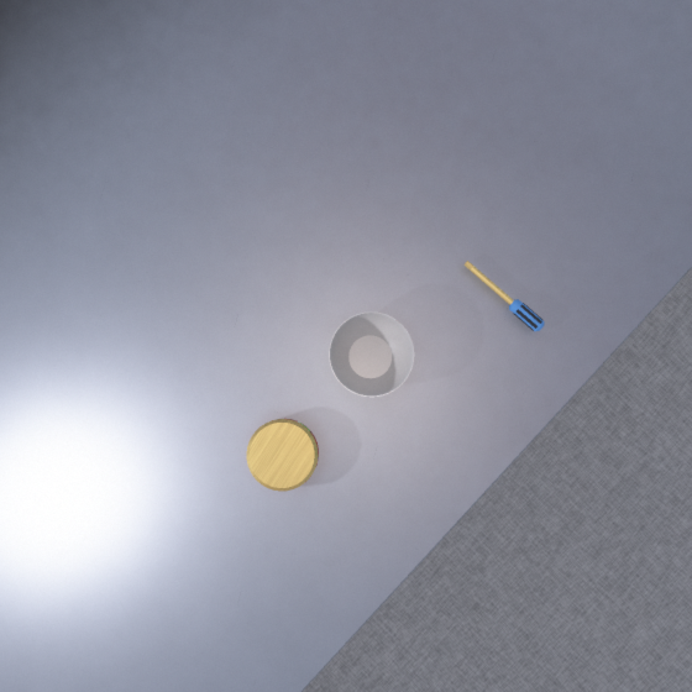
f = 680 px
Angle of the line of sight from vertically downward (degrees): 5
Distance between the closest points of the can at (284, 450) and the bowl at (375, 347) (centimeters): 6.7
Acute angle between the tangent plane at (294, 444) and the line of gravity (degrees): 90
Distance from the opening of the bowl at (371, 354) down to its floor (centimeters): 4.2
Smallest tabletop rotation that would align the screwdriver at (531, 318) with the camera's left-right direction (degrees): 42
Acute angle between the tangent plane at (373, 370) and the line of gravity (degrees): 89
